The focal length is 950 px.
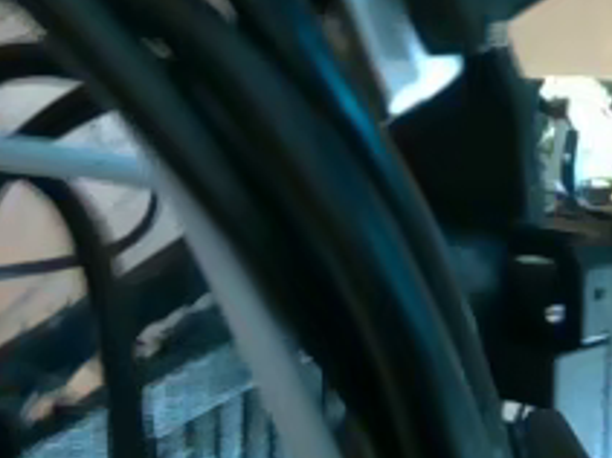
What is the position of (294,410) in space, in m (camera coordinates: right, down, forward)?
(0.000, 0.013, 0.072)

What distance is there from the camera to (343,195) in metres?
0.070

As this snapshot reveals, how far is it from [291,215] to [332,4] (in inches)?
4.78

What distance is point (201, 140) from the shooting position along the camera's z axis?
71mm

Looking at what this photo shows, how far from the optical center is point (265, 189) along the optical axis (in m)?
0.071

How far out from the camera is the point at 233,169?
0.234 ft

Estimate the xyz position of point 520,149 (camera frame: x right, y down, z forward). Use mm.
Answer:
(45, -16, 193)

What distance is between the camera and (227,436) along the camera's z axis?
0.534 ft

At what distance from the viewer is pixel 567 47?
92.2 cm

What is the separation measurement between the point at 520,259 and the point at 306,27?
119 mm

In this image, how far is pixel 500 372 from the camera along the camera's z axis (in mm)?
184

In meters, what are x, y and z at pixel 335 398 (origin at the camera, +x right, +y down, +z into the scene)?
(0.003, 0.013, 0.074)

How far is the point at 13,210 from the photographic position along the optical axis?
0.346 metres

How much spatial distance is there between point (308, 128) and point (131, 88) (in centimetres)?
1.3

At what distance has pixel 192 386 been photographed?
160 mm
